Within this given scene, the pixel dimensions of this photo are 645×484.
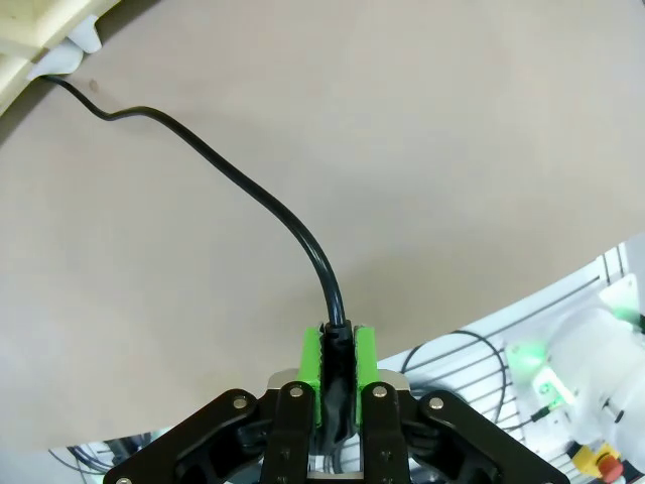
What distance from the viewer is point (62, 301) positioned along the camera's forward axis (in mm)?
334

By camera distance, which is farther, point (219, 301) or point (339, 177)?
point (219, 301)

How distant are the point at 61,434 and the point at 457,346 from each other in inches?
22.57

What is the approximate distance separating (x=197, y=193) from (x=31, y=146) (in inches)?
9.19

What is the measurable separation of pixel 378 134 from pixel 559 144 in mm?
164

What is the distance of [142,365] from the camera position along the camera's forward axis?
0.33m

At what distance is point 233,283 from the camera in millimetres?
308

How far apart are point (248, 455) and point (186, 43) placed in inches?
12.69

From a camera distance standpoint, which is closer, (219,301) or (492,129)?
(492,129)

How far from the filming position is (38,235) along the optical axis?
0.32 meters

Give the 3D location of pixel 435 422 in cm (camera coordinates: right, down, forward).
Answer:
(3.1, 4.7, 8.8)

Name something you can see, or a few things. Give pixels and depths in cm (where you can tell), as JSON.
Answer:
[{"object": "cable", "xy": [271, 205]}, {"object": "table", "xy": [455, 151], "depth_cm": 27.4}]

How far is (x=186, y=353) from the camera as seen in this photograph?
0.33m

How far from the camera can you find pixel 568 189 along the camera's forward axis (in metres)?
0.27

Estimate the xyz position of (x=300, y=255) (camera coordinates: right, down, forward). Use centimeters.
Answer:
(-1.8, 0.5, 29.9)

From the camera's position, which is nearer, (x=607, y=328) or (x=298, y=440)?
(x=298, y=440)

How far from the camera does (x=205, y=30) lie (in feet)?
0.90

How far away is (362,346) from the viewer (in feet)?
0.42
